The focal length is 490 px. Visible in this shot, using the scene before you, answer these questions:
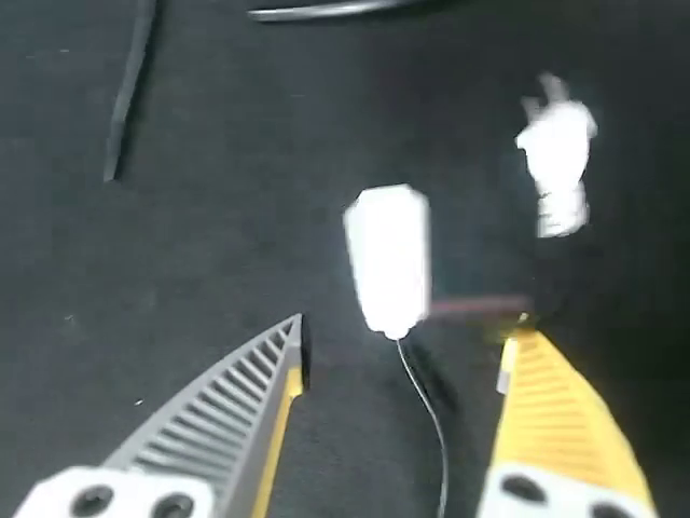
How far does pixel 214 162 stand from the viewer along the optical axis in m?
0.199

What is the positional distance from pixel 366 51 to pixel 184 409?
0.472 ft

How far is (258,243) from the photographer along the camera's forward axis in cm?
20.6

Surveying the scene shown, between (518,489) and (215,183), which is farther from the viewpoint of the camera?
(215,183)

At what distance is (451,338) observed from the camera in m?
0.208

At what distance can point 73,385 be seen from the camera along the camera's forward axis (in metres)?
0.235

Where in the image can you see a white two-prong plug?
(388, 270)

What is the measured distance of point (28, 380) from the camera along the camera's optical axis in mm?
237

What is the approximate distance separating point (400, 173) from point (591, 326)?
0.328ft

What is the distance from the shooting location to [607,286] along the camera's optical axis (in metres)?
0.196

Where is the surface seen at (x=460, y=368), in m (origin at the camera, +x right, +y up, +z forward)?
(0.055, -0.050, 0.211)

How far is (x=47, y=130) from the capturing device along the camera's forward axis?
0.667 feet

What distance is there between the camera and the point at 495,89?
182mm

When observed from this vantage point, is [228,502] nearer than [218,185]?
Yes

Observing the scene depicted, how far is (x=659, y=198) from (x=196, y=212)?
18.1 centimetres

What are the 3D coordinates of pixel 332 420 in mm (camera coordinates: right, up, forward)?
(0, -76, 224)

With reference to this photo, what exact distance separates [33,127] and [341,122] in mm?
128

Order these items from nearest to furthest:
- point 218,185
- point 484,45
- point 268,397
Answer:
point 268,397
point 484,45
point 218,185
